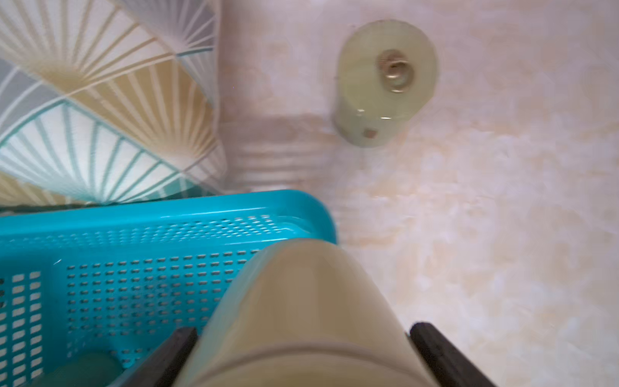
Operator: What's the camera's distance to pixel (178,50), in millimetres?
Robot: 198 millimetres.
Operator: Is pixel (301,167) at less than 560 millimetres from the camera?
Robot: Yes.
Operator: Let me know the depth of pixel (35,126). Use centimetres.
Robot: 15.3 centimetres.
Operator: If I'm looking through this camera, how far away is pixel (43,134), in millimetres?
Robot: 155 millimetres.
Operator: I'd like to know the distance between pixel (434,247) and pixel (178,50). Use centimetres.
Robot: 29.9 centimetres.
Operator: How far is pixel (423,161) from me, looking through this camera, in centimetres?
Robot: 29.4 centimetres.
